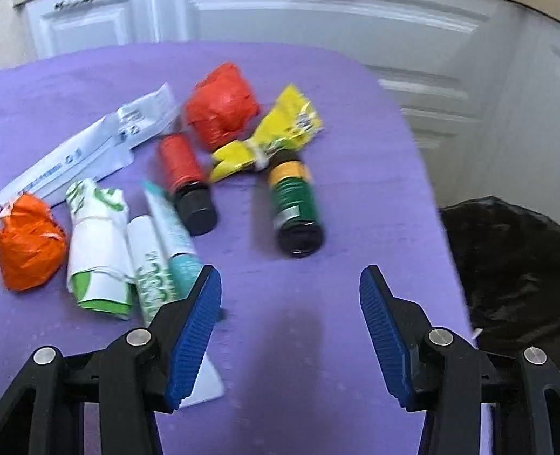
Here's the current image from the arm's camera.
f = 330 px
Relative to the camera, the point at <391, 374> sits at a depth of 0.080m.
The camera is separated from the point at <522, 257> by 0.302m.
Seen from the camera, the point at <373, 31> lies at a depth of 0.566m.
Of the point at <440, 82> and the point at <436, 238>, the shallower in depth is the point at <436, 238>.
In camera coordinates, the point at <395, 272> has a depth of 0.156m.
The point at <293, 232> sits 0.152m from the camera.
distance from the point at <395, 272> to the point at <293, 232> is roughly 0.055m
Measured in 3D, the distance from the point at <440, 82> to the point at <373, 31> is 0.198m.
